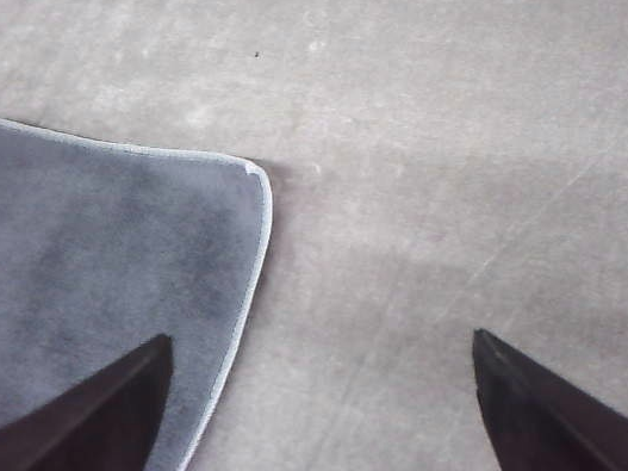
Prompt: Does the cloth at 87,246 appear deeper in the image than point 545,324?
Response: yes

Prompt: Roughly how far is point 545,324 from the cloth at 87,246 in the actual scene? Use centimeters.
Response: 25.2 cm

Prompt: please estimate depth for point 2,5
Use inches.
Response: 17.2 in

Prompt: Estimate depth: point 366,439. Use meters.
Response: 0.243 m

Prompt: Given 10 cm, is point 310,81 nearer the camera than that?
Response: no

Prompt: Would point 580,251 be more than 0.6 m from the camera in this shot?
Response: no

